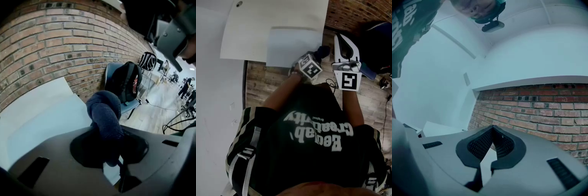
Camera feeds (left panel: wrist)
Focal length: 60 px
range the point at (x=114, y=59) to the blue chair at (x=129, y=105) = 62 cm
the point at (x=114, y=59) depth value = 63 cm
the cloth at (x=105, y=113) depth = 9 cm
